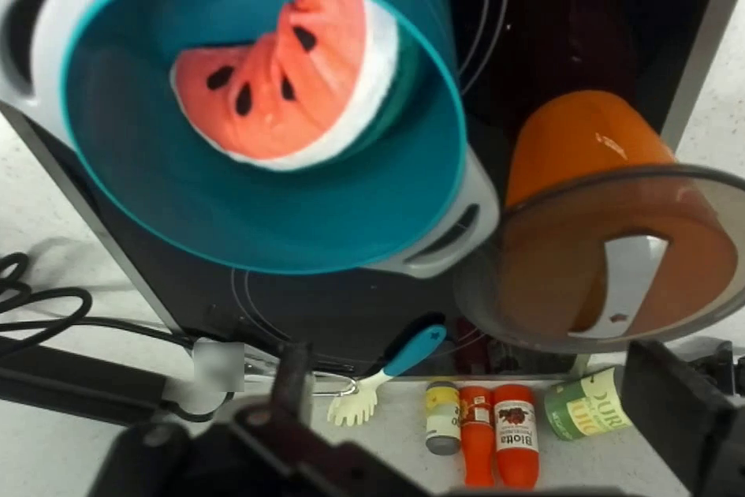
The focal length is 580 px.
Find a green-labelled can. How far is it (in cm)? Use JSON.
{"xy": [587, 407], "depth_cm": 41.8}
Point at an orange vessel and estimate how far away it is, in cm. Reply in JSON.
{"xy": [580, 134], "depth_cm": 21.2}
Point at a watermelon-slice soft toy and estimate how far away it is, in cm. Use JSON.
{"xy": [288, 87], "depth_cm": 18.7}
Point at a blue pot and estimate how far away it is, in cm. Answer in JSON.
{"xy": [264, 212], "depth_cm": 22.3}
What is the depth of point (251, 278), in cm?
36.5
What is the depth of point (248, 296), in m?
0.380
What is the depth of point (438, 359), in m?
0.432
